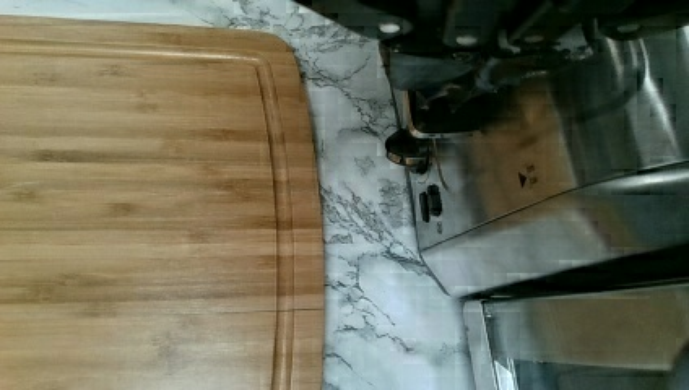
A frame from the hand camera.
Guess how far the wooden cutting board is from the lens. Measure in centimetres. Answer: about 27.3 cm
